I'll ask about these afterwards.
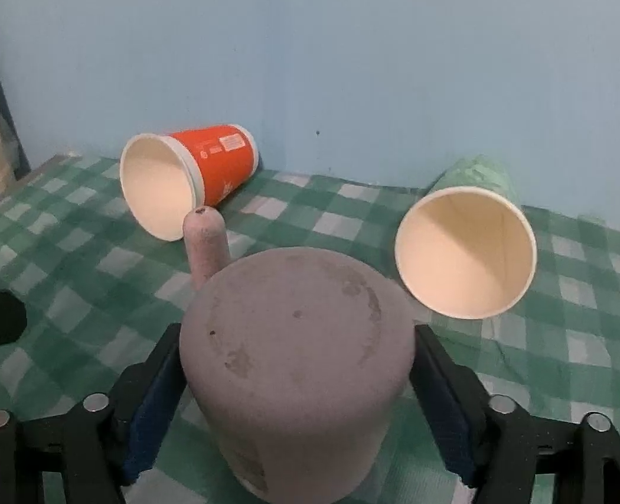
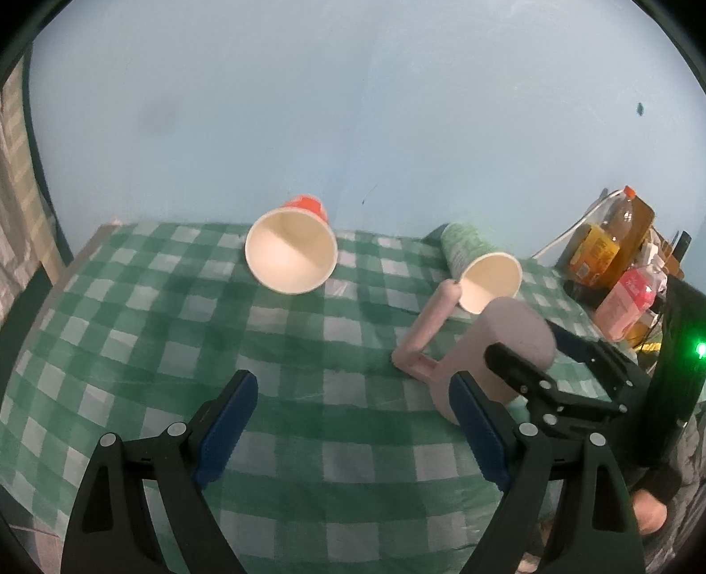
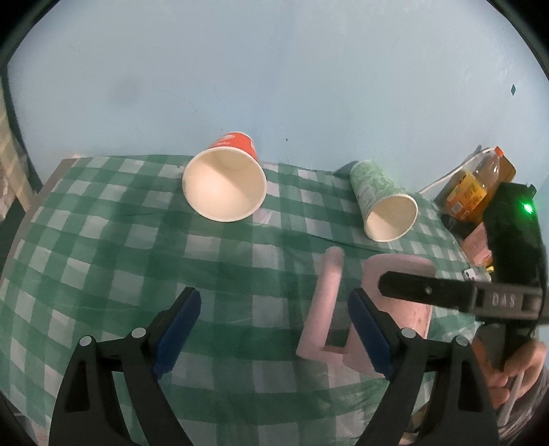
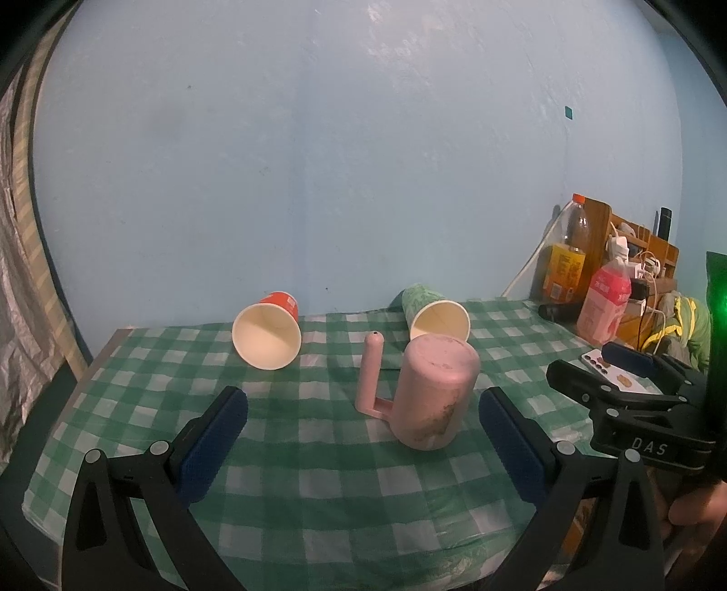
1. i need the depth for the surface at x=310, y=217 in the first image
I'd say 12.2 inches.
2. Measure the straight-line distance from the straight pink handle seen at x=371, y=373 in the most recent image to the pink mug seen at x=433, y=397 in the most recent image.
It comes to 2.8 inches.
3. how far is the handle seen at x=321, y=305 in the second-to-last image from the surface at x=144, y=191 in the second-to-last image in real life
It's about 9.6 inches.
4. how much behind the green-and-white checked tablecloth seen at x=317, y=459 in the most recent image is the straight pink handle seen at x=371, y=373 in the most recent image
My estimate is 1.4 inches.
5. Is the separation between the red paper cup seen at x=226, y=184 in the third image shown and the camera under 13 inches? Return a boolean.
True
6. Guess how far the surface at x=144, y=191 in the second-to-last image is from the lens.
Approximately 9.2 inches.
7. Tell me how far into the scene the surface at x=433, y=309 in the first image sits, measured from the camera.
Somewhere near 8.8 inches.
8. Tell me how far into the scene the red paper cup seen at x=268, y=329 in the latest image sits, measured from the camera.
14.3 inches, roughly.
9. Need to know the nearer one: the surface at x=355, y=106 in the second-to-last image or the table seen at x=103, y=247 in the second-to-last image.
The table seen at x=103, y=247 in the second-to-last image, I think.
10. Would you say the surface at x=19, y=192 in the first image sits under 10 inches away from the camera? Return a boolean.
False
